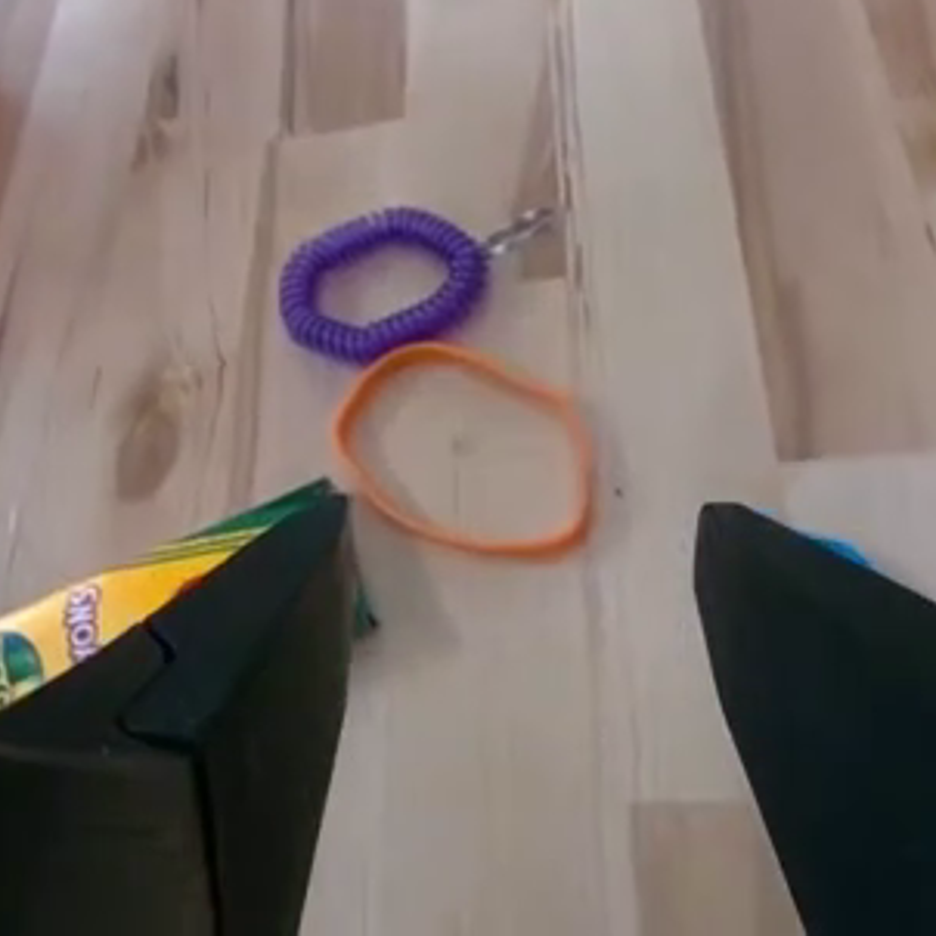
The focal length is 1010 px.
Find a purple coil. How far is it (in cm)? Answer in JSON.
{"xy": [333, 336], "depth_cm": 26.0}
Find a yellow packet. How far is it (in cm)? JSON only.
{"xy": [57, 630], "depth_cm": 23.0}
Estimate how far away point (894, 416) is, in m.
0.222
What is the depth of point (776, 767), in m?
0.087
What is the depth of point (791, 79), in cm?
27.3
